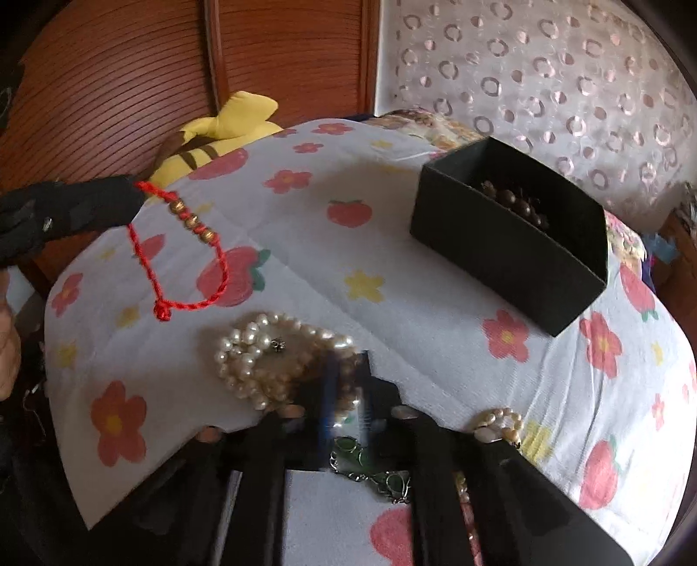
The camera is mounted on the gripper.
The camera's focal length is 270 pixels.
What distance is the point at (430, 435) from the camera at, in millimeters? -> 68 mm
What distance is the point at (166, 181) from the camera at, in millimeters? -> 418 mm
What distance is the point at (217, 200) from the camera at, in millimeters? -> 217 mm
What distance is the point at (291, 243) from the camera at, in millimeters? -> 180 mm
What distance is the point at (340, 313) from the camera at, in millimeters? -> 148 mm
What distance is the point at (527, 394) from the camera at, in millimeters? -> 116 mm
